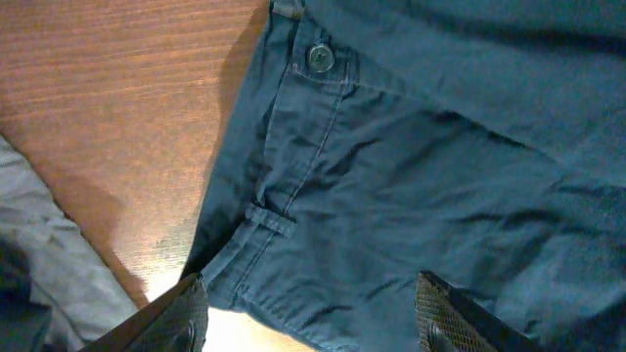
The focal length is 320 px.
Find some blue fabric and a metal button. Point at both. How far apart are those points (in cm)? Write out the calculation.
Blue fabric: pixel (428, 157), depth ≈ 22.1 cm
Metal button: pixel (320, 53), depth ≈ 19.1 cm
Offset in the image plane ≈ 9.8 cm
Depth offset = 22.1 - 19.1 = 3.0 cm
Straight-line distance = sqrt(offset in the image plane^2 + depth offset^2) = sqrt(9.8^2 + 3.0^2) = 10.2 cm
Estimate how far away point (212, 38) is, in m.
0.21
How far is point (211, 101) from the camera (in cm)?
22.3
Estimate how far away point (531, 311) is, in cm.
23.2
